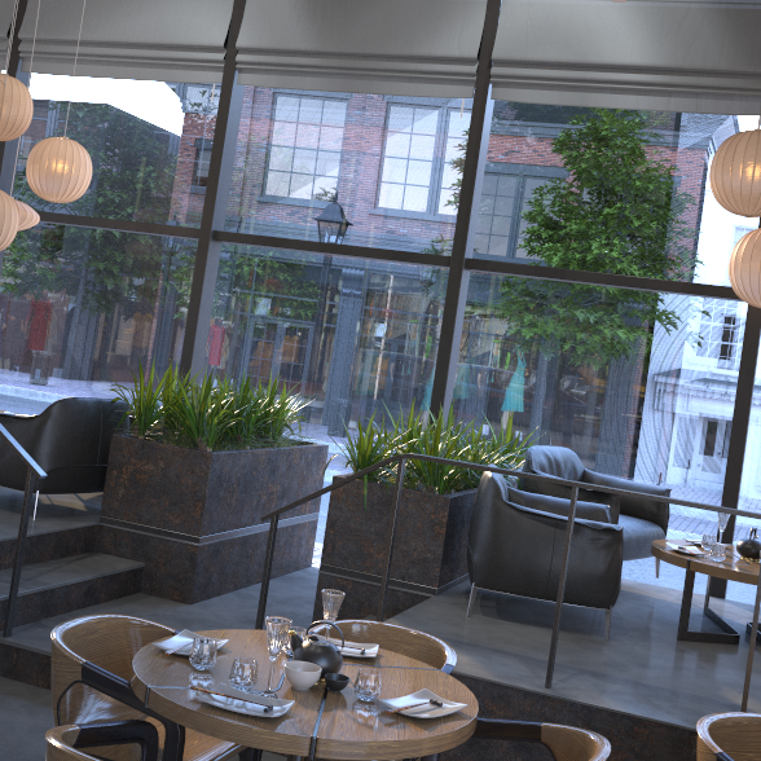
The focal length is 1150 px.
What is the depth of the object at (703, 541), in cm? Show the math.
Edge pixels: (680, 539), (721, 543)
Actual span ≈ 23.9 cm
Span in the image = √((721 - 680)² + (543 - 539)²) = 41 px
Depth = focal length × actual span / span in the image = 1150 × 23.9 / 41 = 670.4 cm
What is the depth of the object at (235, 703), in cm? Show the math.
Edge pixels: (190, 698), (290, 709)
Actual span ≈ 28.6 cm
Span in the image = √((290 - 190)² + (709 - 698)²) = 101 px
Depth = focal length × actual span / span in the image = 1150 × 28.6 / 101 = 325.6 cm
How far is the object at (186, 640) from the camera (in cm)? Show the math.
Edge pixels: (153, 644), (228, 639)
Actual span ≈ 24.5 cm
Span in the image = √((228 - 153)² + (644 - 639)²) = 75 px
Depth = focal length × actual span / span in the image = 1150 × 24.5 / 75 = 375.7 cm
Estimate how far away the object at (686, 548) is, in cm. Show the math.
Edge pixels: (666, 547), (706, 550)
Actual span ≈ 22.0 cm
Span in the image = √((706 - 666)² + (550 - 547)²) = 40 px
Depth = focal length × actual span / span in the image = 1150 × 22.0 / 40 = 632.5 cm
